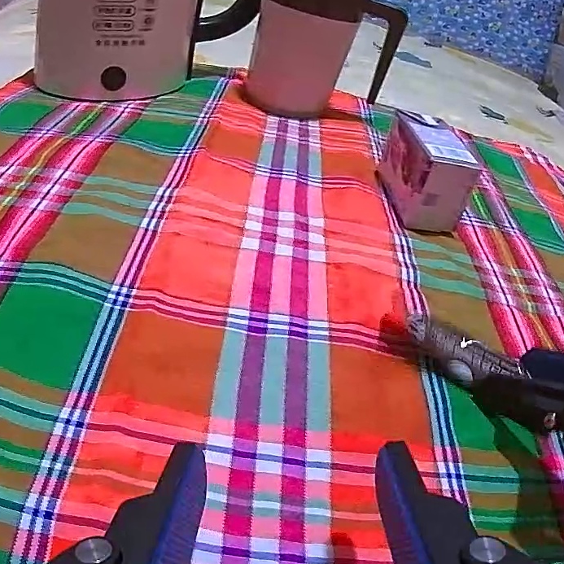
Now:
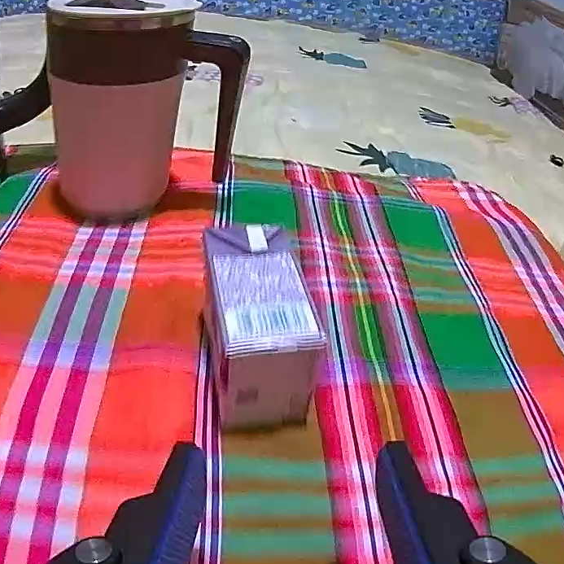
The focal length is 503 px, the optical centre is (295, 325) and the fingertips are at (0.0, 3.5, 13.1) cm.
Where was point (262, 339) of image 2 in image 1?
[450, 158]
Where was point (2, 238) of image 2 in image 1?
[210, 108]
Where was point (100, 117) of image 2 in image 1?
[301, 38]
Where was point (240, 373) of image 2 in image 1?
[433, 179]
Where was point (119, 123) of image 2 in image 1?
[313, 46]
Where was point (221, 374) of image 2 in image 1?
[419, 181]
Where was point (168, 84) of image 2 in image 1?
[351, 27]
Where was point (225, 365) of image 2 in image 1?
[425, 170]
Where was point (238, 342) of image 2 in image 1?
[437, 155]
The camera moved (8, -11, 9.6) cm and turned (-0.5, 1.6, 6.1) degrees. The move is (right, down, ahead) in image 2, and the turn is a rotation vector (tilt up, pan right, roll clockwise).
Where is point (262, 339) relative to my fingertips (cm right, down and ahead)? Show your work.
Same point in image 1: (450, 158)
Lens distortion: too large to triangulate
Estimated depth ≈ 16.8 cm
Right of the camera = (x − centre x) × depth ÷ focal length = (262 − 295) × 16.8 ÷ 503 = -1.1 cm
Down from the camera = (y − centre y) × depth ÷ focal length = (339 − 325) × 16.8 ÷ 503 = 0.5 cm
From the fingertips = (right, down, depth) − fingertips = (-1.1, 0.5, 16.8) − (0.0, 3.5, 13.1) = (-1.1, -3.0, 3.7) cm
Between the fingers? no
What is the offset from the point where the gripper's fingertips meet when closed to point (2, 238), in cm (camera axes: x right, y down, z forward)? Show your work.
Same point in image 1: (210, 108)
Lens distortion: too large to triangulate
Estimated depth ≈ 25.8 cm
Right of the camera ≈ -17.4 cm
Down from the camera ≈ -5.2 cm
From the fingertips = (right, down, depth) − fingertips = (-17.4, -5.2, 25.8) − (0.0, 3.5, 13.1) = (-17.4, -8.7, 12.7) cm
Between the fingers? no
